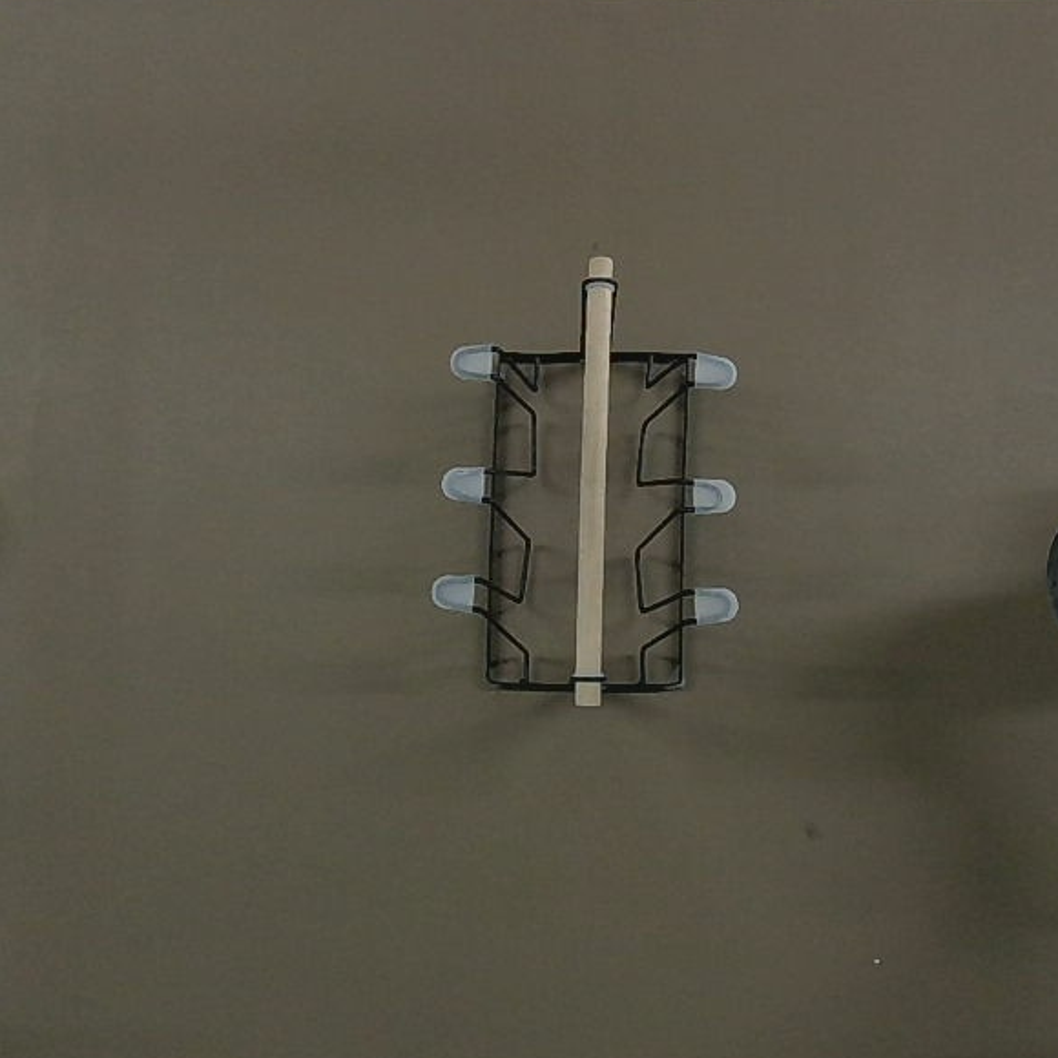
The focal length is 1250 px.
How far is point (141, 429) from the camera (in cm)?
86.9
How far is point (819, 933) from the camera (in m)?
0.823
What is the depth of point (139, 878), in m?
0.833
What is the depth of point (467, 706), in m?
0.844
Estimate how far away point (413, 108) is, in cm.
89.2
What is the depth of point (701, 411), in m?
0.867
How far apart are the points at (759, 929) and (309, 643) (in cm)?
35.6
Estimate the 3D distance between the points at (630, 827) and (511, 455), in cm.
26.4
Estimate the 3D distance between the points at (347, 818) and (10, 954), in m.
0.233
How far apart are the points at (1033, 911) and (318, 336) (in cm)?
62.3
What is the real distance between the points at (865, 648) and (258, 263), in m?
0.500
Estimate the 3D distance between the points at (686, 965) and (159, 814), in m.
0.365
